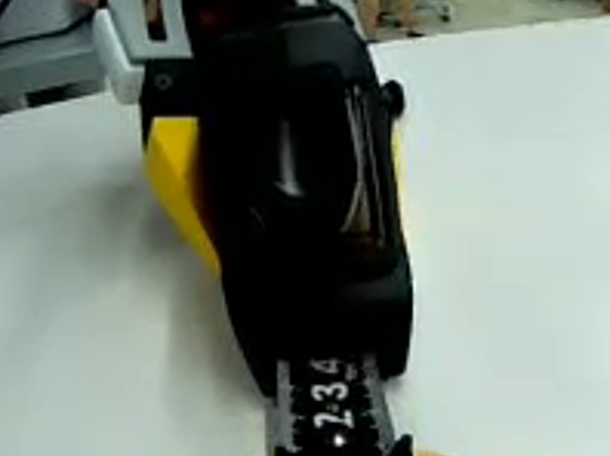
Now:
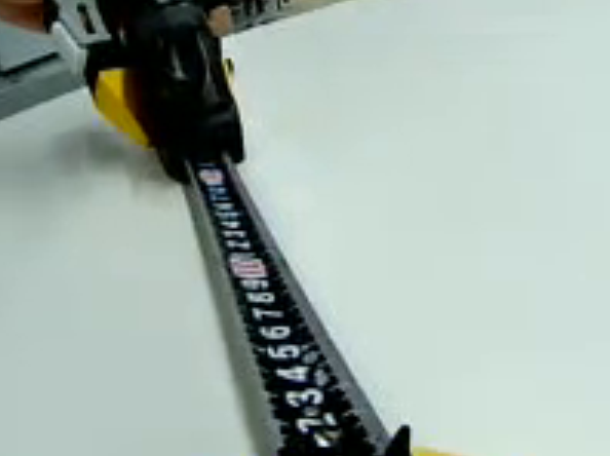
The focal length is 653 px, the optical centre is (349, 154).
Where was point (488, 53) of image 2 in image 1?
out of view
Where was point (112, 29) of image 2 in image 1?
[198, 36]
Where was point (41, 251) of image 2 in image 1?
out of view
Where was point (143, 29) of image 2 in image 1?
[247, 67]
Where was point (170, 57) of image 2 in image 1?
[296, 146]
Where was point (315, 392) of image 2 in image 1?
moved
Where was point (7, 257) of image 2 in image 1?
out of view
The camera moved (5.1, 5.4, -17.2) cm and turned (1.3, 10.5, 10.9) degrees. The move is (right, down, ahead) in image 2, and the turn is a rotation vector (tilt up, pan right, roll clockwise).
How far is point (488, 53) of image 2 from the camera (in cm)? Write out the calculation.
Match in image 1: out of view, so can't triangulate
Depth ~ 41.6 cm
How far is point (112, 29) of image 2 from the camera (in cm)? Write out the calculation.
Match in image 1: (198, 36)
Lens distortion: too large to triangulate
Depth ~ 37.5 cm
